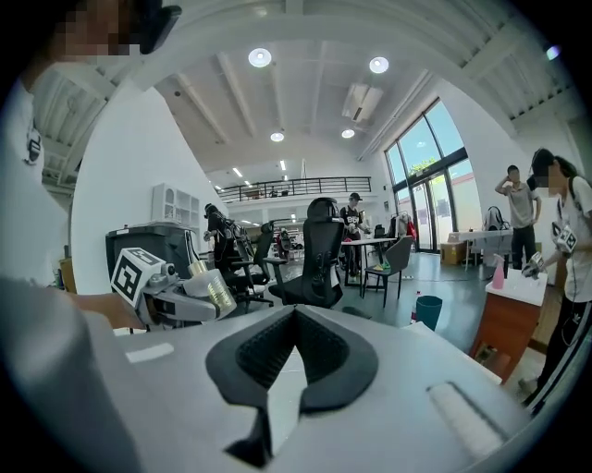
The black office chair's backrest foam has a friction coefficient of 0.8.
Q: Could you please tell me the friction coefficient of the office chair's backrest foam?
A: 0.8
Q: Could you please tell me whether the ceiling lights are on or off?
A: They are on.
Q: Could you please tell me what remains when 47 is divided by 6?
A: The remainder is 5.
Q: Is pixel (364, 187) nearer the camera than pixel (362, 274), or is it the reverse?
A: Pixel (362, 274).
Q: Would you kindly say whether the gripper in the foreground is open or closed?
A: Its tips are together, so closed.
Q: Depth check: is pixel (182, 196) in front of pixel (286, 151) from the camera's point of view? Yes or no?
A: Yes.
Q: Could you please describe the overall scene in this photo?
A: This is a fisheye view of a bright, high-ceilinged indoor workspace with white walls, tall windows and a railed upper level. Several people are standing around, some wearing headgear, with desks and office chairs spread across the room. A dark gripper extends over a pale surface in the foreground.
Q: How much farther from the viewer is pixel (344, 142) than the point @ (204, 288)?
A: 5.25 m.
